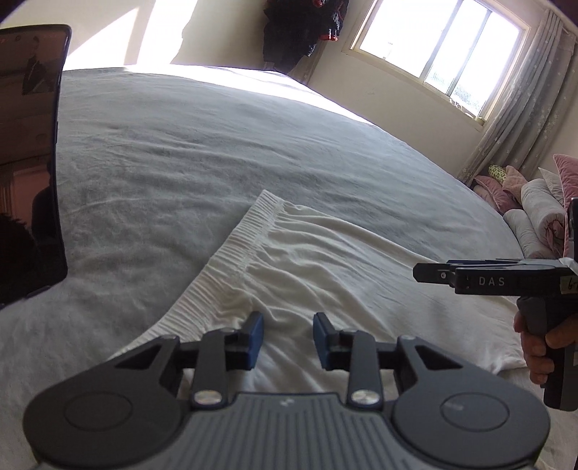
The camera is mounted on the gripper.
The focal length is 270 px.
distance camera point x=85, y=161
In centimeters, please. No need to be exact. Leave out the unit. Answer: 21
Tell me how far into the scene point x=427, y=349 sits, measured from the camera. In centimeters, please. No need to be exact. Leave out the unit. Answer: 8
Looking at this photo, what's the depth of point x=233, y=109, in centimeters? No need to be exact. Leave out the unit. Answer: 49
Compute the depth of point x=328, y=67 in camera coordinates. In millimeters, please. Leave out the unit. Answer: 1985
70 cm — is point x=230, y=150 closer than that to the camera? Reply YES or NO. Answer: YES
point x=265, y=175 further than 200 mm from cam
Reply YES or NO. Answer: YES
